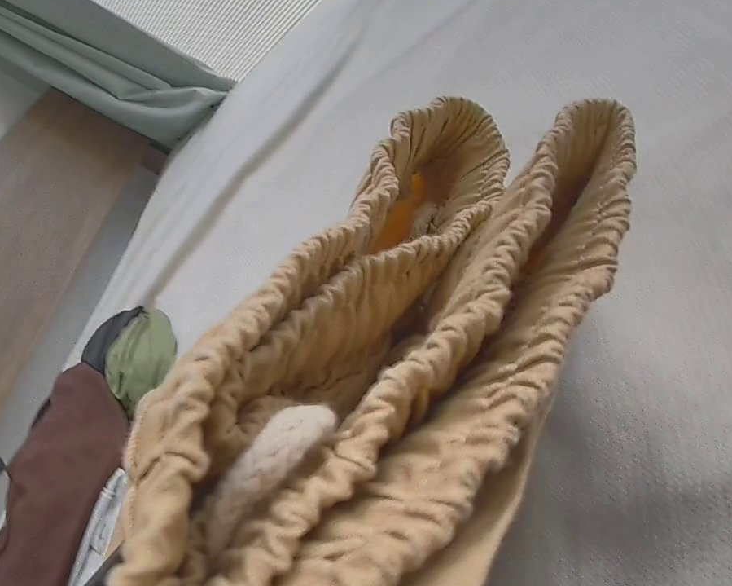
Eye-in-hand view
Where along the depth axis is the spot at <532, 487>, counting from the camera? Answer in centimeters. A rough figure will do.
15

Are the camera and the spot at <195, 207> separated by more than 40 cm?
yes

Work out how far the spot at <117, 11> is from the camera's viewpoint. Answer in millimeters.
919

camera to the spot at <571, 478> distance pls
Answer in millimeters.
139

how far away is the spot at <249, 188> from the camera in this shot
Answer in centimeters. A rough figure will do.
51

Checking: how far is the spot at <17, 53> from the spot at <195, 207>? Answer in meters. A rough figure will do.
0.90

